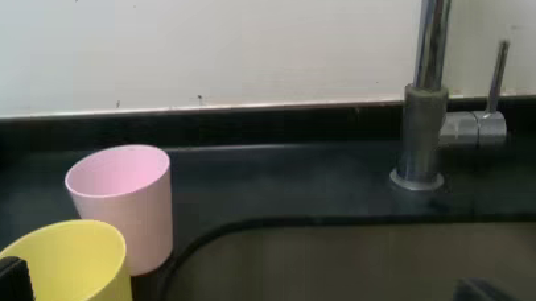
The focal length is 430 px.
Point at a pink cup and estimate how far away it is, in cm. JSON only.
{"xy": [119, 178], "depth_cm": 35.0}
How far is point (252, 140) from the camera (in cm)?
51.6
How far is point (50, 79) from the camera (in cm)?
51.8
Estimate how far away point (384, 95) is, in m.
0.496
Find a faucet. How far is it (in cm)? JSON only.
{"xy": [436, 128], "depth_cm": 39.7}
